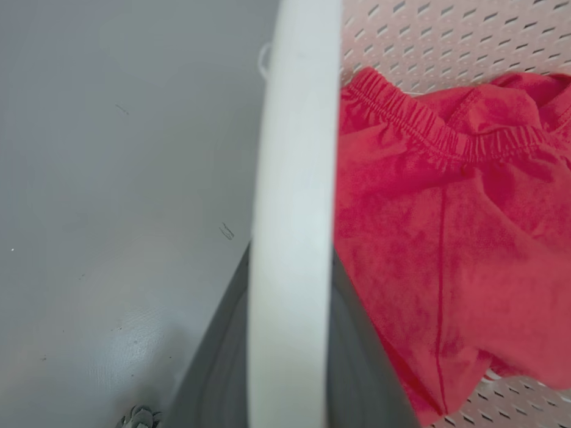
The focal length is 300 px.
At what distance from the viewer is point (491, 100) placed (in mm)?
136

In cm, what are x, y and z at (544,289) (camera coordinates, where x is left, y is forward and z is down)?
(-9.2, 10.5, 2.7)

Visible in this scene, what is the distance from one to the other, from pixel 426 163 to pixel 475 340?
7.2 cm

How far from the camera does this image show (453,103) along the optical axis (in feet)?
0.454

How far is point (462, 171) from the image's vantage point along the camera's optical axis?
12.9 centimetres

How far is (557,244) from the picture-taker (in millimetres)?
109

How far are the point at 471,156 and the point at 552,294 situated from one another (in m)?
0.061

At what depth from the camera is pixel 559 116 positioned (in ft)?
0.482

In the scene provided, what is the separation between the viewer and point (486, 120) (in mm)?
138

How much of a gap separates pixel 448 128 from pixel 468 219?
4.4 cm

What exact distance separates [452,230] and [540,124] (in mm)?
80

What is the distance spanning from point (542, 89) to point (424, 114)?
73 millimetres

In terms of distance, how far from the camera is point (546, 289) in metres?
0.105

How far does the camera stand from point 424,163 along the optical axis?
0.130 meters

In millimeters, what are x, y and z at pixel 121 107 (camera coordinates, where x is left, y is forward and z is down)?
(114, 199, -74)

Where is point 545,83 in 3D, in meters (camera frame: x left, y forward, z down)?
(-0.132, 0.146, -0.066)

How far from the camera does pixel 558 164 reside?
117 millimetres
